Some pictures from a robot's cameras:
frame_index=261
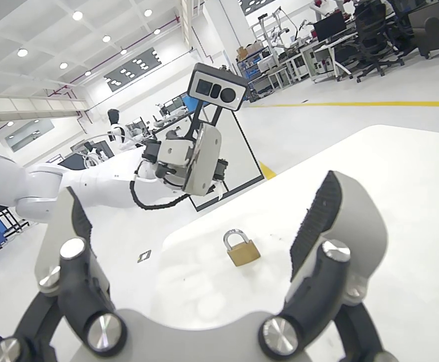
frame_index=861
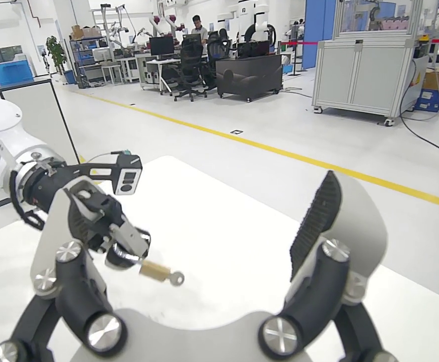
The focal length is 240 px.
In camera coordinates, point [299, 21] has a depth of 5.64 m.
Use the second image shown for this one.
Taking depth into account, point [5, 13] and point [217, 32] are 5.61 m apart.
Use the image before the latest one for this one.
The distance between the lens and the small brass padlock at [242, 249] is 0.39 m.
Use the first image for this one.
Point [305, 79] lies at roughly 5.40 m from the camera.
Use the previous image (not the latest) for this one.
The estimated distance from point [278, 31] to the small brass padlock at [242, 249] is 6.56 m.
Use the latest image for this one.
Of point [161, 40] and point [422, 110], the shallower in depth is point [422, 110].
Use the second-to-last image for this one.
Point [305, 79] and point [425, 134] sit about 5.58 m from each other.
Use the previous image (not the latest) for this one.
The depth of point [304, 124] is 3.15 m.
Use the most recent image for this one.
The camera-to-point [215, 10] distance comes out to 5.99 m.
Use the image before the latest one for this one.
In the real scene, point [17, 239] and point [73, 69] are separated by 4.15 m, point to point.
